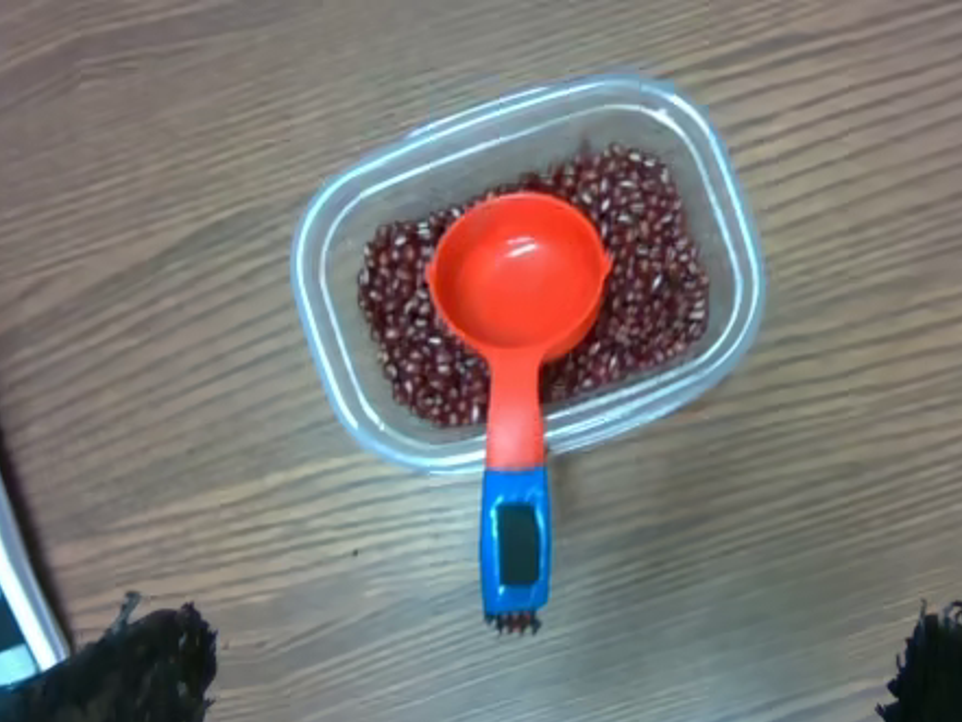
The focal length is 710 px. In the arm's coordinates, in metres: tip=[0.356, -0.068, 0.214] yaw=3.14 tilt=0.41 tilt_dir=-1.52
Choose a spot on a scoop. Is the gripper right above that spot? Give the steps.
Scoop: at (518, 269)
Where the gripper would land: (578, 457)
Offset right in the image: about -0.024 m
Offset up in the image: about 0.078 m
Image right, in the arm's axes = (cos(yaw), sin(yaw)) = (cos(3.14), sin(3.14)) = (-1.000, 0.002)
Image up, in the arm's axes = (-sin(yaw), cos(yaw)) = (-0.002, -1.000)
Move = offset right * image right + offset up * image up = -0.024 * (-1.000, 0.002) + 0.078 * (-0.002, -1.000) = (0.024, -0.078) m
Target = tip + move = (0.356, -0.068) + (0.024, -0.078) = (0.380, -0.146) m
Distance to move = sqrt(0.024^2 + (-0.078)^2) = 0.082 m
Lined up (within 0.02 m)? 0.082 >= 0.02, so no
